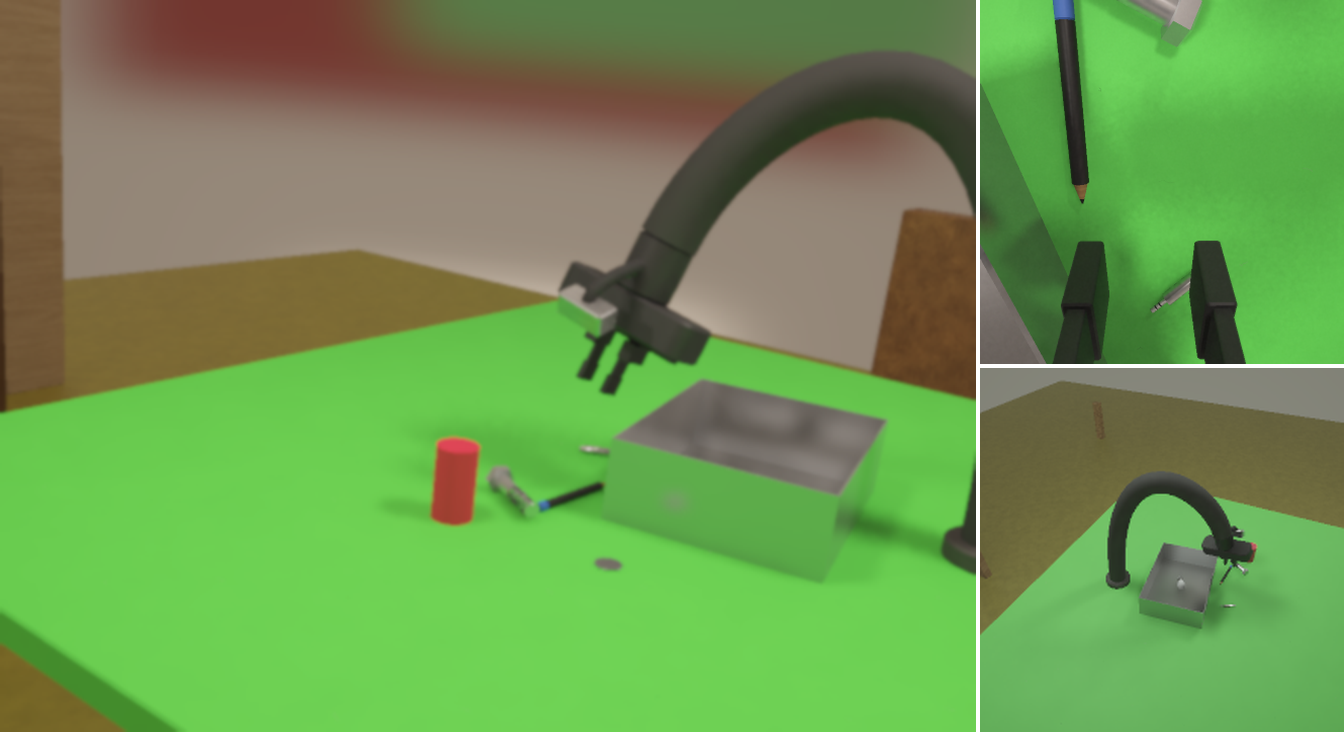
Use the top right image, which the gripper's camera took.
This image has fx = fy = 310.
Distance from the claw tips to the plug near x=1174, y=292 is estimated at 14 cm.
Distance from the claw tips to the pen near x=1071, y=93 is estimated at 11 cm.
